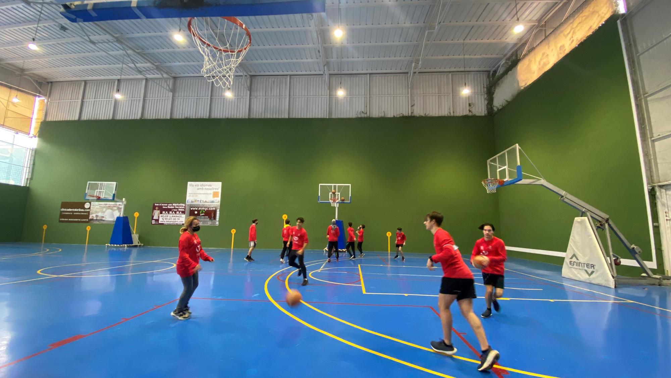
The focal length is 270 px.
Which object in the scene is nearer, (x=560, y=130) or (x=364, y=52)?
(x=560, y=130)

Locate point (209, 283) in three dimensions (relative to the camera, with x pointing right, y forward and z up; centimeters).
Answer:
(-361, 778, -271)

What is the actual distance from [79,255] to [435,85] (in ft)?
75.3

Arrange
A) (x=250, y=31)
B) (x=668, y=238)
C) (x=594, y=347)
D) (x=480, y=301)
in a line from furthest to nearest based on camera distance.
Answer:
(x=250, y=31) > (x=668, y=238) > (x=480, y=301) > (x=594, y=347)

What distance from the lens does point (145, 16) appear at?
24.7ft

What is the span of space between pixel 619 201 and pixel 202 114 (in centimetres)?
2359

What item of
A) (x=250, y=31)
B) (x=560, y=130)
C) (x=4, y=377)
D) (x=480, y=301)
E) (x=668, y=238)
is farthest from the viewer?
(x=250, y=31)

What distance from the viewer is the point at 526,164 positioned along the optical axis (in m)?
14.8

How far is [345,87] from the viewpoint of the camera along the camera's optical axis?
19734 mm

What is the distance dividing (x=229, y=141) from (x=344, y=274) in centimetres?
1435

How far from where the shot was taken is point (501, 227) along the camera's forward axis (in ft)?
57.3

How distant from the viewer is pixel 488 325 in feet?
16.1

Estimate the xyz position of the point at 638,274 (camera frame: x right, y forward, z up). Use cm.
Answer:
(1032, 921, -289)

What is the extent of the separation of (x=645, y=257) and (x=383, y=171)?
12.5 meters

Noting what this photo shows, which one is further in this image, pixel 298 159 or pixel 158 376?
pixel 298 159

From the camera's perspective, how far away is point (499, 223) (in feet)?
57.8

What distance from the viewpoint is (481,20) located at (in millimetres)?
14398

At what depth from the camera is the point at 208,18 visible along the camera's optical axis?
13930mm

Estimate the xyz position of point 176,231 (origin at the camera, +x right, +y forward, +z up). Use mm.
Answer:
(-11148, 18953, -2960)

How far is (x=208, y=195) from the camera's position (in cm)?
1931

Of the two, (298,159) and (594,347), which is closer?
(594,347)

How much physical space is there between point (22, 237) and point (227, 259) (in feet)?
62.3

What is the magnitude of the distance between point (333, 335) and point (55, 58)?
25.5 metres
